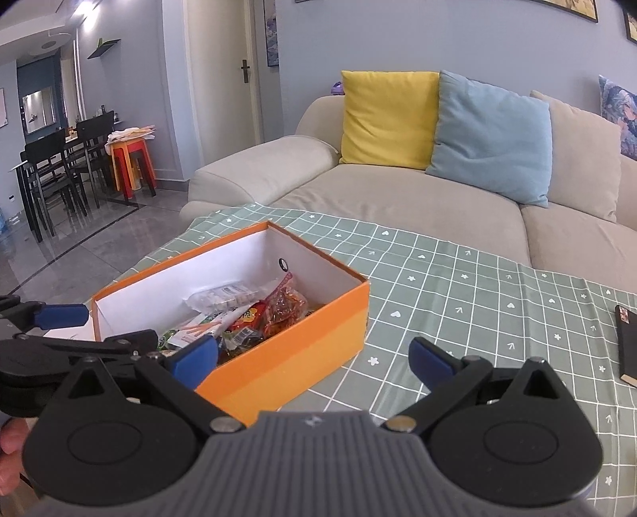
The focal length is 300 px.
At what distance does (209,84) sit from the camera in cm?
207.7

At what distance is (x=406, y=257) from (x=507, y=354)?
10.94 inches

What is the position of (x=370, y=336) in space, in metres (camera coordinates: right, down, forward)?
(0.077, 0.095, 0.406)

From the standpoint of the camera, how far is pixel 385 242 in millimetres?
618

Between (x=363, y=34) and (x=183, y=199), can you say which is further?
(x=183, y=199)

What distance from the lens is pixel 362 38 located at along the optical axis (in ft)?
3.575

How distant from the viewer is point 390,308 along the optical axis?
0.451m

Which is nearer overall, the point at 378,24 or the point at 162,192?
the point at 378,24

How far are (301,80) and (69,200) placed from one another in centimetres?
261.1

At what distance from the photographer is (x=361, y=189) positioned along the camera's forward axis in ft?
2.791

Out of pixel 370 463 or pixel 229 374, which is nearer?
pixel 370 463

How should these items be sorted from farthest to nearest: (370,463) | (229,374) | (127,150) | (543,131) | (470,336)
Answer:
(127,150) → (543,131) → (470,336) → (229,374) → (370,463)

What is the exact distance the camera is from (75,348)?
0.109 m

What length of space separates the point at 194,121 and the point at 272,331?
2.300 meters

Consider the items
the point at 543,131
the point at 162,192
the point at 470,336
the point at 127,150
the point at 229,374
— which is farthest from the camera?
the point at 162,192

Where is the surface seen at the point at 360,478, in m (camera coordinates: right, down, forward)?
(0.008, 0.035, 0.041)

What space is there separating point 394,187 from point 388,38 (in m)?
0.831

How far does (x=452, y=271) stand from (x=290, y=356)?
1.239 feet

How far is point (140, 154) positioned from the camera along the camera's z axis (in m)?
2.037

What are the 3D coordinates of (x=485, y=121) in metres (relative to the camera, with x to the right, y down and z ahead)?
(0.560, -0.481, 0.780)

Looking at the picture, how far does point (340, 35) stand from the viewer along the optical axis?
1127 millimetres

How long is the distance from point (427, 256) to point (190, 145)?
2.205 metres

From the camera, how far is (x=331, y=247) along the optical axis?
61.0cm
